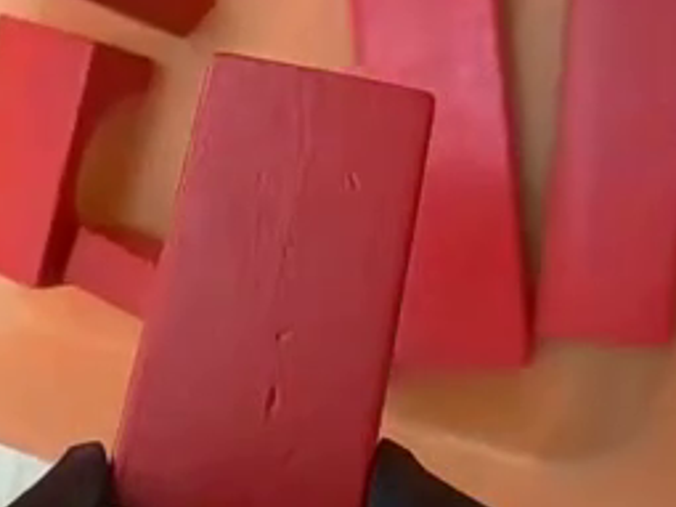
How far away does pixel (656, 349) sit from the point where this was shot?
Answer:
Looks like 19.7 cm.
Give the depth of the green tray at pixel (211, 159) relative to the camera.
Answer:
I can't find the green tray in this picture.
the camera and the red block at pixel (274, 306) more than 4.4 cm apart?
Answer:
yep
